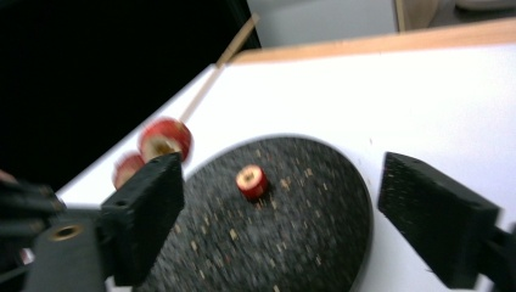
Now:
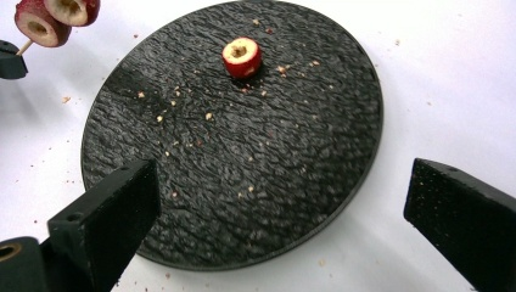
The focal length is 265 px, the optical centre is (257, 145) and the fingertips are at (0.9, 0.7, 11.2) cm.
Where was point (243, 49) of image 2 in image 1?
[251, 175]
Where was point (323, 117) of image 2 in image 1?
[324, 212]
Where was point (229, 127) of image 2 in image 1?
[251, 239]
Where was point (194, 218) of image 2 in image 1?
out of view
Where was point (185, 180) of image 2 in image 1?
out of view
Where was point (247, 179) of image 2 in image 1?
[273, 283]
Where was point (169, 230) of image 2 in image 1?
out of view
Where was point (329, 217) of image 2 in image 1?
out of view
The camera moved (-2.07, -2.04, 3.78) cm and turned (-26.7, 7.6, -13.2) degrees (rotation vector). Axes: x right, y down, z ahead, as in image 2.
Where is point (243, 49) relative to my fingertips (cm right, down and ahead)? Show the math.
Same point in image 1: (251, 175)
Lens distortion: small
With the camera's turn undone = (251, 175) rotated by (26.7, -7.6, 13.2) degrees = (222, 41)
Disparity in x = 222 - 243 = -21 px
Pixels from centre = 222 - 257 = -35 px
Depth = (focal length * move right - pixels from centre * move ahead) / disparity = (265 * (-2.07) - (-35) * 3.78) / (-21) = (-548.55 - (-132.3)) / (-21) = -416.25 / (-21) = 19.8 cm
Right of the camera = (x - centre x) * depth / focal length = (243 - 257) * 19.8 / 265 = -1.0 cm
Down from the camera = (y - centre y) * depth / focal length = (49 - 145) * 19.8 / 265 = -7.2 cm
From the fingertips = (right, down, depth) - fingertips = (-1.0, -7.2, 19.8) - (0.9, 0.7, 11.2) = (-1.9, -7.9, 8.6) cm
Between the fingers? no
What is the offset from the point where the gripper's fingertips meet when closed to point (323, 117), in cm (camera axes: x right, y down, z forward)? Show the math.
Same point in image 1: (324, 212)
Lens distortion: small
With the camera's turn undone = (324, 212) rotated by (26.7, -7.6, 13.2) degrees = (284, 96)
Disparity in x = 284 - 323 = -39 px
Pixels from centre = 284 - 257 = 27 px
Depth = (focal length * move right - pixels from centre * move ahead) / disparity = (265 * (-2.07) - 27 * 3.78) / (-39) = (-548.55 - 102.06) / (-39) = -650.61 / (-39) = 16.7 cm
Right of the camera = (x - centre x) * depth / focal length = (323 - 257) * 16.7 / 265 = 4.2 cm
Down from the camera = (y - centre y) * depth / focal length = (117 - 145) * 16.7 / 265 = -1.8 cm
From the fingertips = (right, down, depth) - fingertips = (4.2, -1.8, 16.7) - (0.9, 0.7, 11.2) = (3.3, -2.5, 5.5) cm
Between the fingers? no
